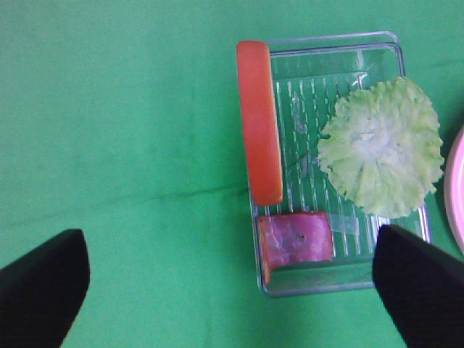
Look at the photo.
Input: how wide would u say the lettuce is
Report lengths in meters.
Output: 0.098 meters
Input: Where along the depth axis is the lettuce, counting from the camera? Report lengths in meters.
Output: 0.308 meters
